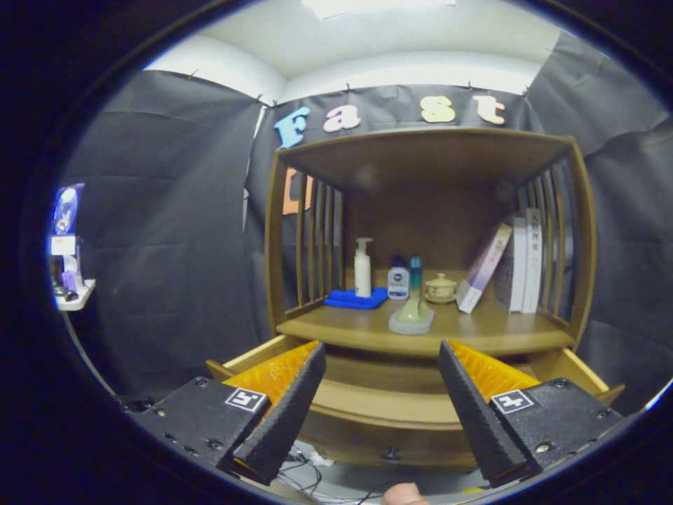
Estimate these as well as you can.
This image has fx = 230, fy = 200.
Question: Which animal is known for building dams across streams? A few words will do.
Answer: The beaver

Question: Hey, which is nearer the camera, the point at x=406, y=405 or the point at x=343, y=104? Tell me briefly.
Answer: The closer one is the point at x=406, y=405.

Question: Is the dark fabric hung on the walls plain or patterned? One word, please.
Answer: Plain

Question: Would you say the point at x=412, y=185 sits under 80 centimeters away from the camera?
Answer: Yes.

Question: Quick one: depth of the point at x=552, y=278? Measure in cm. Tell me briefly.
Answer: Roughly 29.4 centimeters from the viewpoint.

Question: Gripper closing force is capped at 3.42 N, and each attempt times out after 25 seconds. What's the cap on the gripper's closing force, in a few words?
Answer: 3.42 N

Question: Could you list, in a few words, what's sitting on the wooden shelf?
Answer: Bottles, blue cloth, lidded pot, books, soap dish

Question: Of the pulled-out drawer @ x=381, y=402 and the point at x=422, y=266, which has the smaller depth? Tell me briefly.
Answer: The closer one is the pulled-out drawer @ x=381, y=402.

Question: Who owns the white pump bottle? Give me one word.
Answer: Unknown

